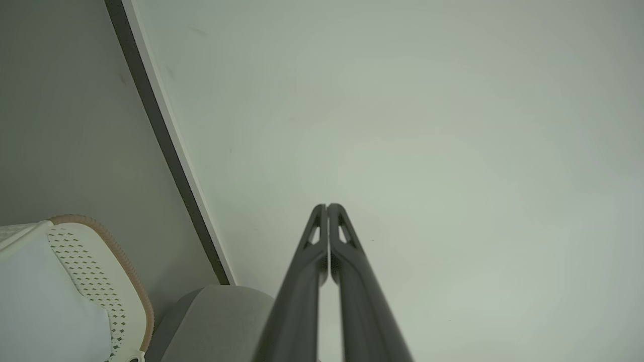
Along the camera's viewing axis, pixel 92,342 is 0.41 metres out.
The distance between the camera and pixel 235,76 comes out to 0.57 metres.
The real-world distance between pixel 304,20 and pixel 235,76 is approximately 0.20 metres.
Pixel 403,239 is at a depth of 0.80 metres.
Pixel 542,166 sits 0.65 metres from the camera.
Between pixel 256,230 and pixel 170,57, the distance is 0.53 metres.
The estimated depth of pixel 304,20 from the camera is 0.51 metres.
Going straight from pixel 92,342 to pixel 542,166 covers 1.08 metres.
